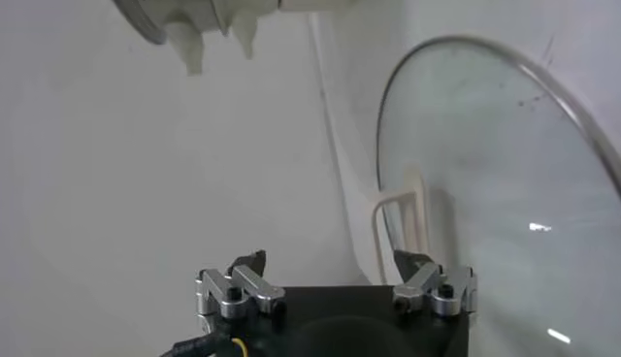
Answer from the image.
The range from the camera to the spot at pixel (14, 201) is 557 mm.
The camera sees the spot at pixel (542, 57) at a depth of 153 mm.
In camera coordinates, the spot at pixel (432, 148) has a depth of 267 mm.
